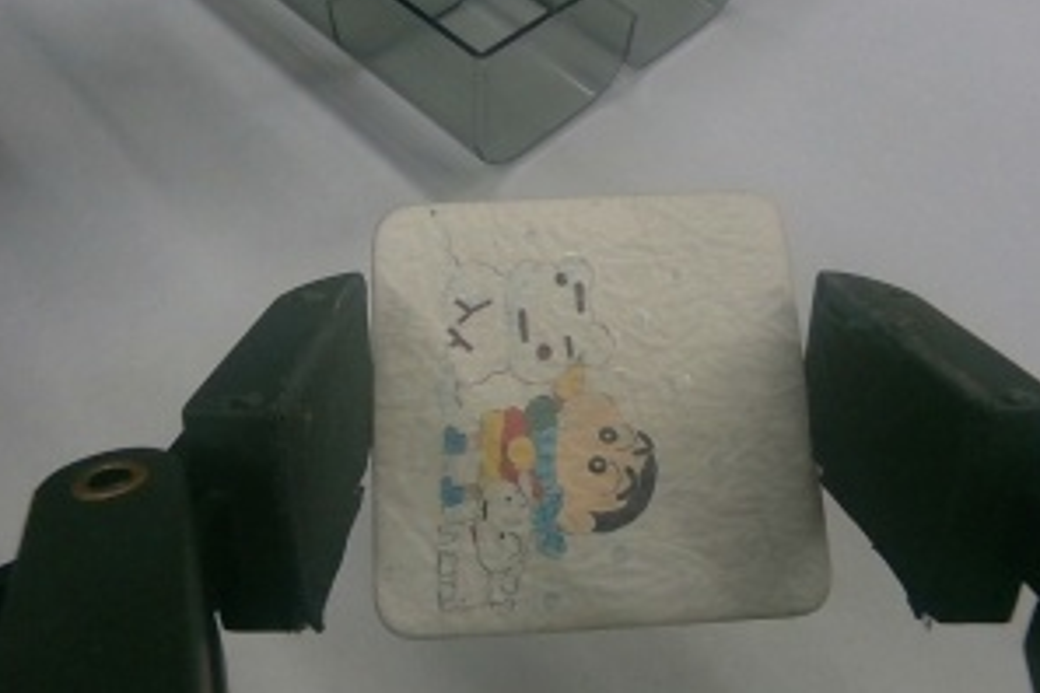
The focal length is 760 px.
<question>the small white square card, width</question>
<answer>about 50 millimetres</answer>
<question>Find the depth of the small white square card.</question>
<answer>about 86 millimetres</answer>
